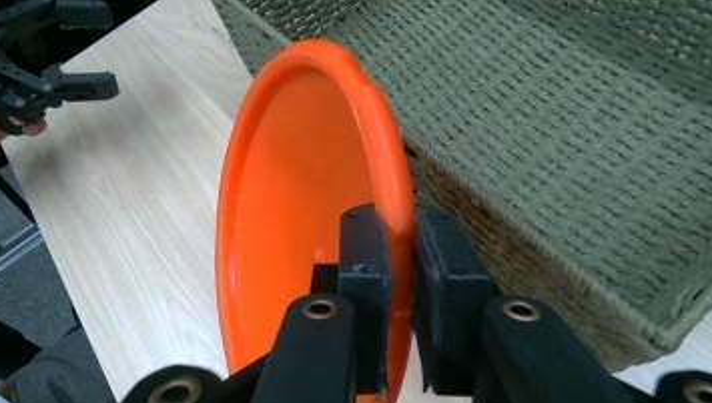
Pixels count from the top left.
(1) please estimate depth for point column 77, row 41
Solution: I'd say 60.1 cm.
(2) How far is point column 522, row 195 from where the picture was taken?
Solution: 32.8 cm from the camera.
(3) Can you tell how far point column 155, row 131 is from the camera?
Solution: Estimated at 44.5 cm.
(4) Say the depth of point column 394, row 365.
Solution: It's roughly 9.4 cm from the lens.
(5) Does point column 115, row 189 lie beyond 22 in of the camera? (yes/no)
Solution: No
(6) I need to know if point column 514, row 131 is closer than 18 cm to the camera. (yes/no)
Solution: No
